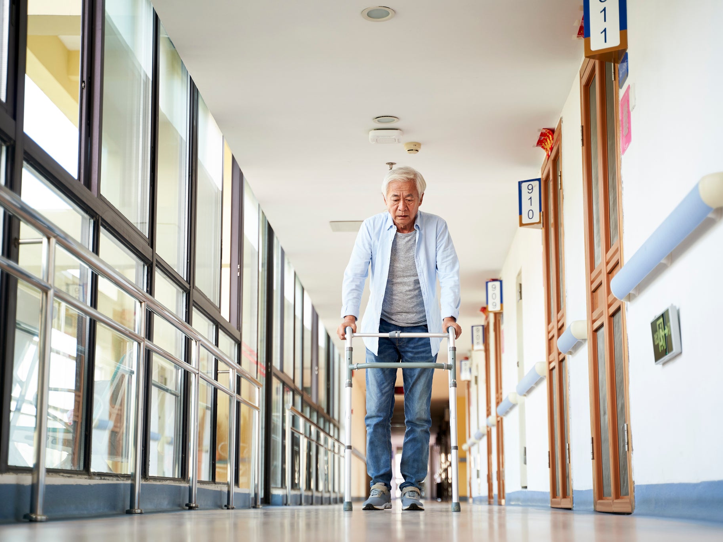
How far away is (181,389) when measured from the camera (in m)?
4.33

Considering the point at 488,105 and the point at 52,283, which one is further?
the point at 488,105

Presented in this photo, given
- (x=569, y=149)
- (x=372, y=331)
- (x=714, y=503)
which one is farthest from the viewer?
(x=569, y=149)

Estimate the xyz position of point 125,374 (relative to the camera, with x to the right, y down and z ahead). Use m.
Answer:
(-0.90, 0.39, 3.09)

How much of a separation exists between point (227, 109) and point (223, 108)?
0.07 feet

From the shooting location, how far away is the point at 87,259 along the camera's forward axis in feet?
7.70

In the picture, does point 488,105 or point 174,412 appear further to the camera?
point 488,105

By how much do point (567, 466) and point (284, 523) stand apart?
3.68 metres

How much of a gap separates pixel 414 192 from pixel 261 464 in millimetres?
4524

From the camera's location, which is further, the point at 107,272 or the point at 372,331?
the point at 372,331

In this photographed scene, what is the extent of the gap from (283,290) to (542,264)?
146 inches

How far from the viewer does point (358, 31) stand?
14.1 feet

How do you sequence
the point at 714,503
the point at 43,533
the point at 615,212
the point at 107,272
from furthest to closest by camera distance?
1. the point at 615,212
2. the point at 107,272
3. the point at 714,503
4. the point at 43,533

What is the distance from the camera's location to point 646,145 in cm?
307

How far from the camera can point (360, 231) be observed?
11.3 ft

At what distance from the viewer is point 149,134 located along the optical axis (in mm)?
4203

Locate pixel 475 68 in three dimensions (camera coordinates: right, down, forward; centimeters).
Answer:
(66, -118, 471)

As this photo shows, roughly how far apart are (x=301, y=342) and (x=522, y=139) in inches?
216

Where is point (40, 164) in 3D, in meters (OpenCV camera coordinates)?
(-1.10, -0.37, 2.78)

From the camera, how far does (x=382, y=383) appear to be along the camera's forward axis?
329cm

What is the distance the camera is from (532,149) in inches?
236

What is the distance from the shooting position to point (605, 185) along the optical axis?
4043mm

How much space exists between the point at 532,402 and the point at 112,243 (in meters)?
4.35
